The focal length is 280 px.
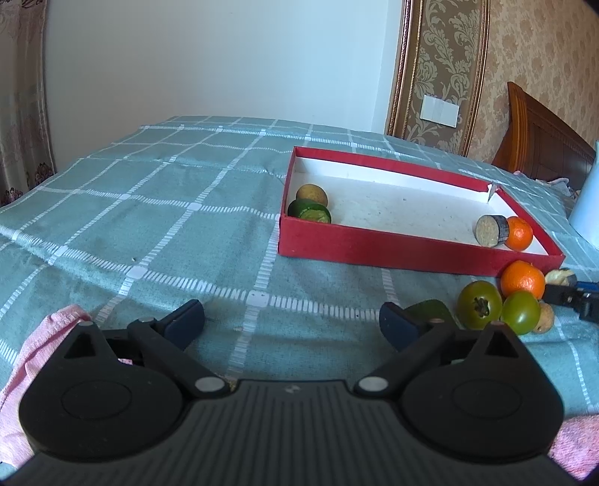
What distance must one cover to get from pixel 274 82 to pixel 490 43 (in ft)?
3.015

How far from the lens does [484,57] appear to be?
0.703 metres

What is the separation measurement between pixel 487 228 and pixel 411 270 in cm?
12.4

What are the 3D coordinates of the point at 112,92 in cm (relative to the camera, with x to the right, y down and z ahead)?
(-59.2, -47.8, 69.1)

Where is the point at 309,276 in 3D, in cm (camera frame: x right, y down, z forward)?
(1.2, 2.8, 19.4)

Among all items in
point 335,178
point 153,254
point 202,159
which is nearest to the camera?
point 153,254

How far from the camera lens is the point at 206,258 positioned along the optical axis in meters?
0.198

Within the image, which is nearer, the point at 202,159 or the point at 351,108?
the point at 202,159

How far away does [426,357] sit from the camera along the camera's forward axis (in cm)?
7.1

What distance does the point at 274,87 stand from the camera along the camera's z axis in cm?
78.5

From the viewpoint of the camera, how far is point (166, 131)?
0.509m

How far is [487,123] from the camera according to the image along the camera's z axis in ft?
2.977

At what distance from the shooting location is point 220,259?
0.198 meters

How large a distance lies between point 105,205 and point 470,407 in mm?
318

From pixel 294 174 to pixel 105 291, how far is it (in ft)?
0.819

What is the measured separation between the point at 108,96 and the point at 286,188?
0.873 m

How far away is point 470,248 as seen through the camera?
0.611ft

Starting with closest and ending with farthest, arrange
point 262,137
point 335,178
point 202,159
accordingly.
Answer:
point 335,178 → point 202,159 → point 262,137

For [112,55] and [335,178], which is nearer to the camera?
[335,178]

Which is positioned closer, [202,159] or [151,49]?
[202,159]

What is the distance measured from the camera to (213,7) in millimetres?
609

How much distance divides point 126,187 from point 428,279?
1.074 feet

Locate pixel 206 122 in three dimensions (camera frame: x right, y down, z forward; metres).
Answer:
(-0.202, -0.272, 0.603)
